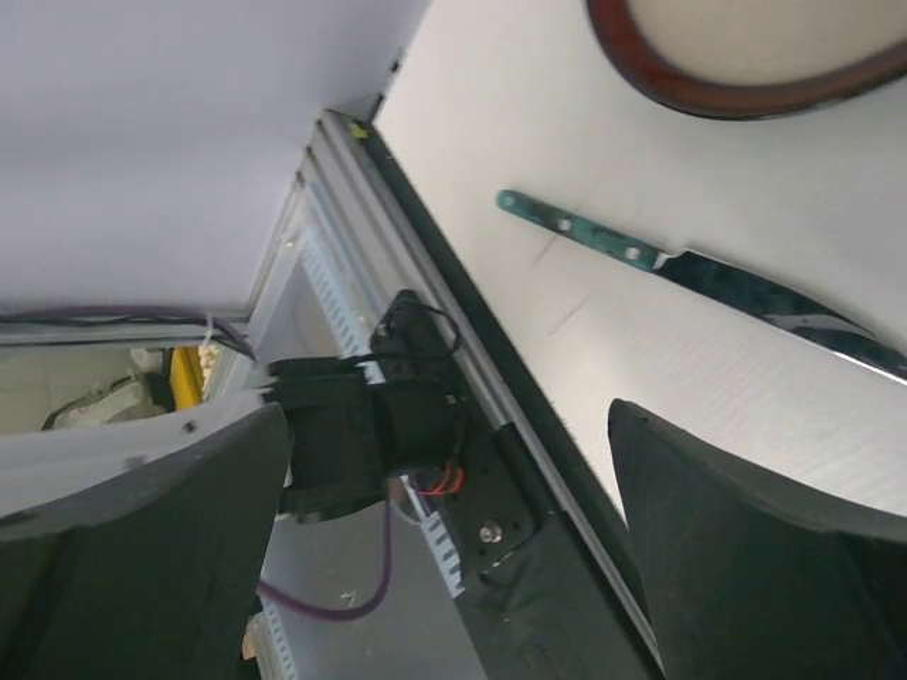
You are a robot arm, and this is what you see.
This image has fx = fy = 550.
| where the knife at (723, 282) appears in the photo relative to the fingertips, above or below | above |
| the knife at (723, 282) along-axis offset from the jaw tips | 3.8 in |
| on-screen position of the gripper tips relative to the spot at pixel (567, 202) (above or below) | below |
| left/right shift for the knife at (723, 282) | right: 4.7 in |
